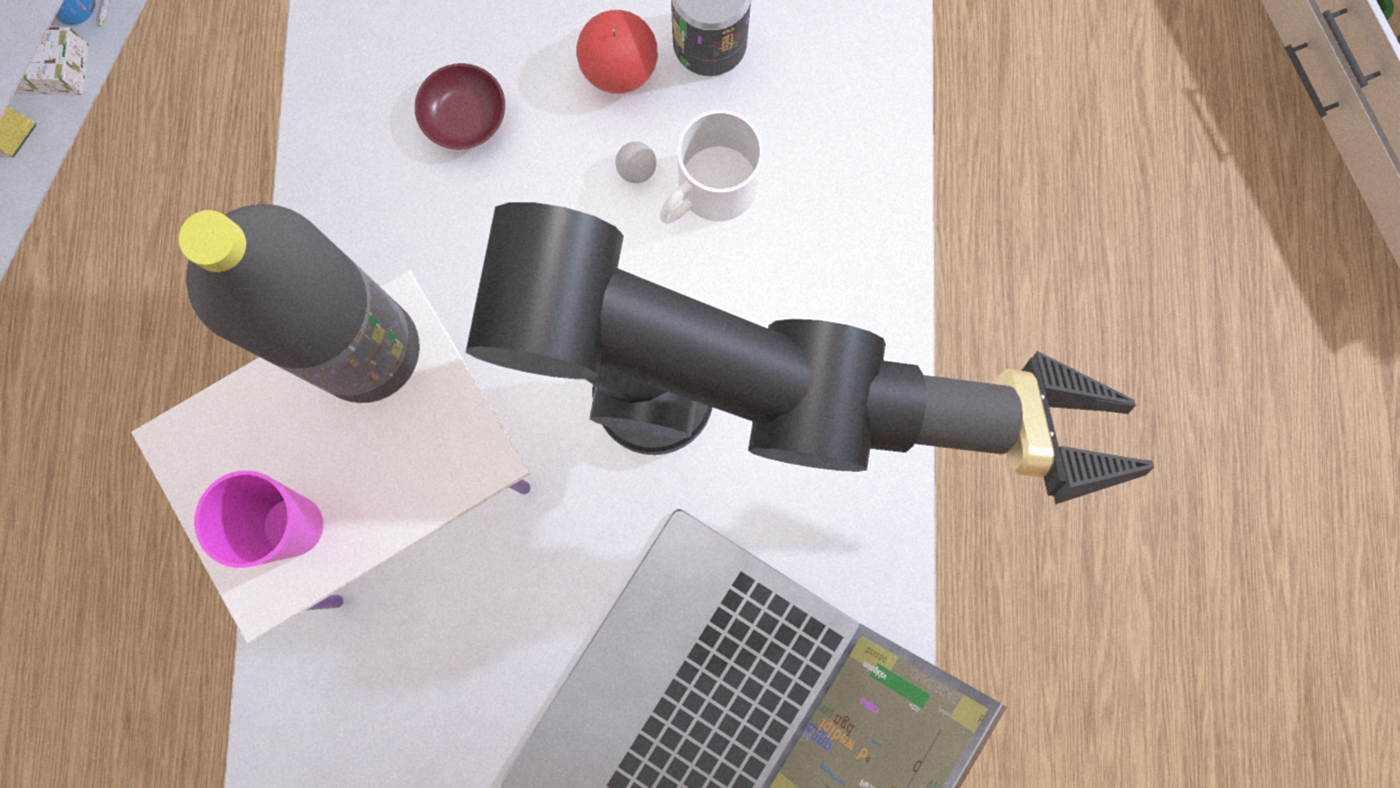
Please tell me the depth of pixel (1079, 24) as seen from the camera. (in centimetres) I'd estimate 218.2 centimetres.
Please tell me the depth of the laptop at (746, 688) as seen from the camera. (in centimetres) I'd estimate 108.8 centimetres.
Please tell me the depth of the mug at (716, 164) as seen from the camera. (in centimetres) I'd estimate 117.3 centimetres.
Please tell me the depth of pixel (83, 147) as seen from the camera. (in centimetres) I'd estimate 214.0 centimetres.
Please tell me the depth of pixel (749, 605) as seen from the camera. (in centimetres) I'd estimate 109.9 centimetres.
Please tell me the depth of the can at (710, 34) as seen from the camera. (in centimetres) I'd estimate 109.6 centimetres.
